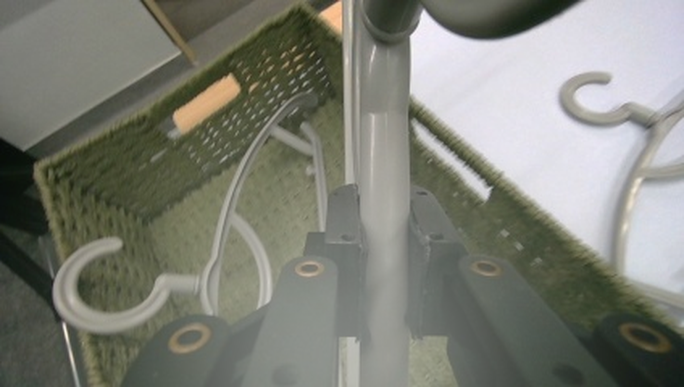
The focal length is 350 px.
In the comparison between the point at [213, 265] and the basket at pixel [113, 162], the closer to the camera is the point at [213, 265].
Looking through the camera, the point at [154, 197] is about 353 mm away.
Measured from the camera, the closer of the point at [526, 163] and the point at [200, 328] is the point at [200, 328].
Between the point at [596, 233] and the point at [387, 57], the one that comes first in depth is the point at [387, 57].
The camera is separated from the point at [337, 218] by 88 mm.
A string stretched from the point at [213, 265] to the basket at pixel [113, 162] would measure 138 mm.
